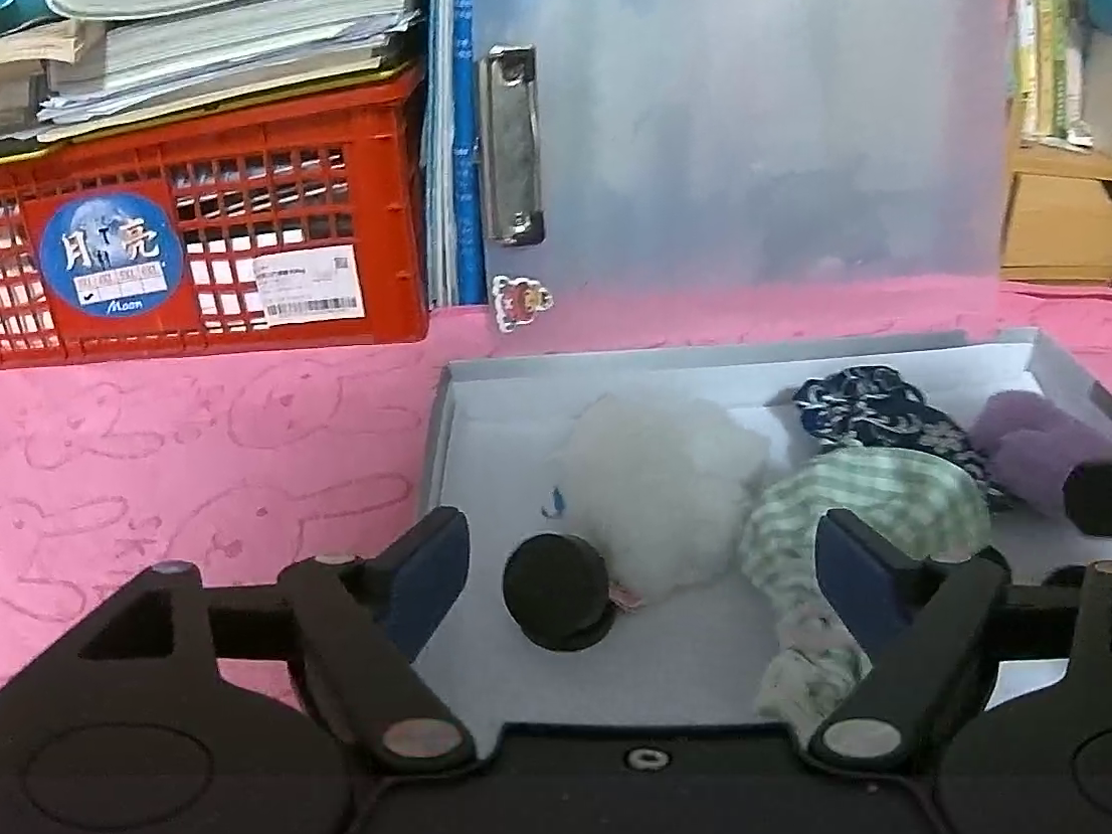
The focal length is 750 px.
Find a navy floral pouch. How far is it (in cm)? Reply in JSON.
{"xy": [869, 411], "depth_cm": 29.8}
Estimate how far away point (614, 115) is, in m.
0.377
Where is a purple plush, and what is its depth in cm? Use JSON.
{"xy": [1033, 449], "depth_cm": 26.4}
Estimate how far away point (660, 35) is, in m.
0.368
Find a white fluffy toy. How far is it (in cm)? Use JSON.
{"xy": [660, 499], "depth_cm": 24.2}
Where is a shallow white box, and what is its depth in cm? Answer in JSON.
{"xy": [441, 428], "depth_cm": 28.9}
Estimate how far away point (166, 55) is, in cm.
30.2
